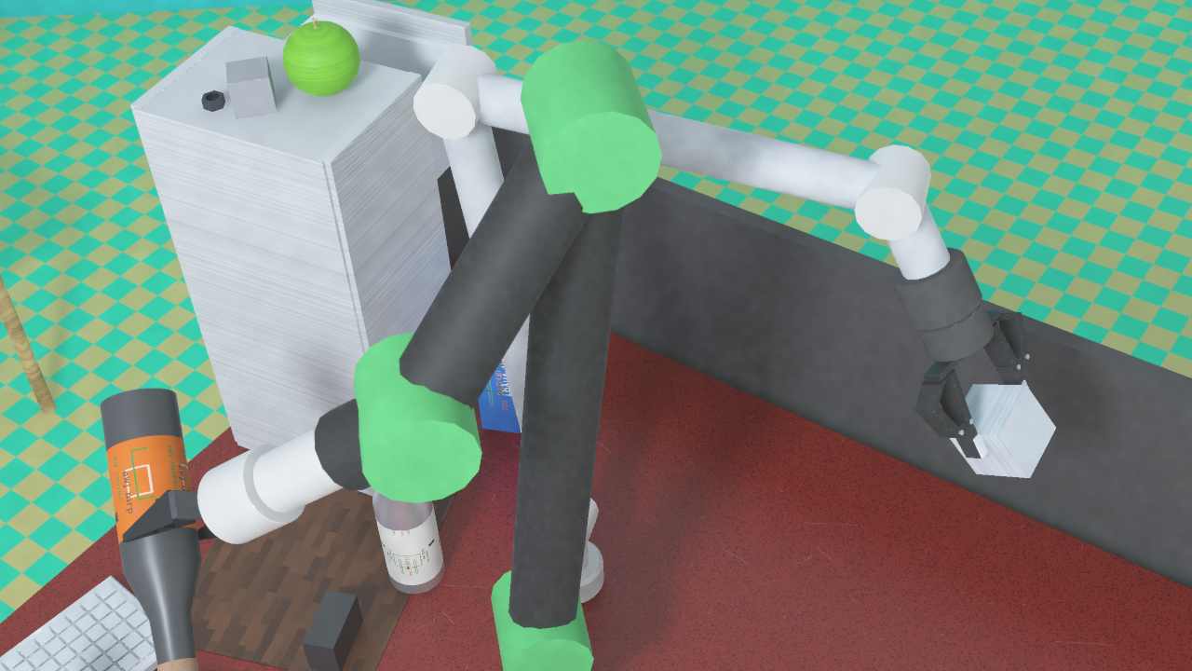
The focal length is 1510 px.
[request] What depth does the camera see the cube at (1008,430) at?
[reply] 1.24 meters
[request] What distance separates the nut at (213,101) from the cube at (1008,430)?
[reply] 0.79 meters
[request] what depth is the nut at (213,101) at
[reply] 1.44 meters
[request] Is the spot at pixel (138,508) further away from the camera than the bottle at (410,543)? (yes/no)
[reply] no
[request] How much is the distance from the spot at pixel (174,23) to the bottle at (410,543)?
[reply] 2.83 meters
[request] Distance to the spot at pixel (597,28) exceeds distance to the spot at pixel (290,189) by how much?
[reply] 2.47 meters
